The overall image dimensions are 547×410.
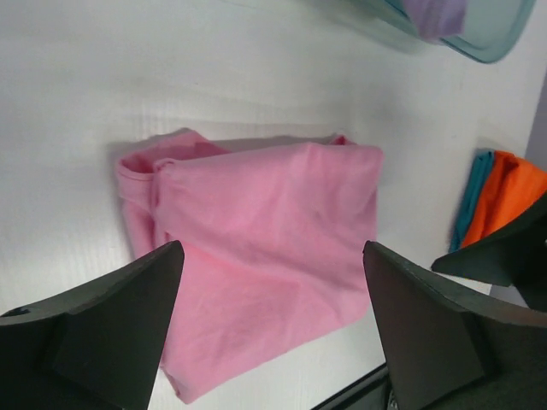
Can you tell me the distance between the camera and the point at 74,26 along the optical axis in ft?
0.617

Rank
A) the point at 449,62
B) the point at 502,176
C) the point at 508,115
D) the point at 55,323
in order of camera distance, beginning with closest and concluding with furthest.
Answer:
1. the point at 55,323
2. the point at 449,62
3. the point at 502,176
4. the point at 508,115

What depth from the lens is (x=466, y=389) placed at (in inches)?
2.72

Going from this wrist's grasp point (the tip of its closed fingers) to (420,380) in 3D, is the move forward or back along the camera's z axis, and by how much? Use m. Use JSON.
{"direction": "back", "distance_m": 0.059}

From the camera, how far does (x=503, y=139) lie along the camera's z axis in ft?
1.828

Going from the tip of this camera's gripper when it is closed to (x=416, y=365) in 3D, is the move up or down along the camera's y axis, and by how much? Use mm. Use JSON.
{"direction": "down", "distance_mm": 25}

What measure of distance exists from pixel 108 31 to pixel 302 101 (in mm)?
159

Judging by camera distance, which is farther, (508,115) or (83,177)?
(508,115)

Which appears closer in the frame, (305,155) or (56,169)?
(56,169)

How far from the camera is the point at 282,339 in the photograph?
31.4cm

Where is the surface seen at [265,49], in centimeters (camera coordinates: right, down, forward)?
(-0.3, -13.2, 26.1)

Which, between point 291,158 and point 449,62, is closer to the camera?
point 291,158

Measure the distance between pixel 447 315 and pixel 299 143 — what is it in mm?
224

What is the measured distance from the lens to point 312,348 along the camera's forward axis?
39.5 cm

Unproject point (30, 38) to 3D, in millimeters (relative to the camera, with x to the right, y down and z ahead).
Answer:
(-130, -97, 179)

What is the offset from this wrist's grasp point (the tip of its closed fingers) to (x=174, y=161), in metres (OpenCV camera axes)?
(-0.060, -0.052, 0.066)

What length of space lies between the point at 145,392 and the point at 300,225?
8.15 inches

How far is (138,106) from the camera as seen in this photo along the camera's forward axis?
0.220 m

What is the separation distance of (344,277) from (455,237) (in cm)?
29.6

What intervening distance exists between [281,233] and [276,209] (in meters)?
0.024

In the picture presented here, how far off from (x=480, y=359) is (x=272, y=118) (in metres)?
0.247

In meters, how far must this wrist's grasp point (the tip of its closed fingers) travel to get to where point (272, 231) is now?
0.131

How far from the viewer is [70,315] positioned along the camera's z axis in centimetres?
7.1

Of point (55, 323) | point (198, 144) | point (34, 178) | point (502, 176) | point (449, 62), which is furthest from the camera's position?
point (502, 176)

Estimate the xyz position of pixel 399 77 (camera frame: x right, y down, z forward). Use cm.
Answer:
(14.3, -15.3, 36.0)

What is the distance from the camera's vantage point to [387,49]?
0.339 metres

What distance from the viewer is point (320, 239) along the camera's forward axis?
0.318 m
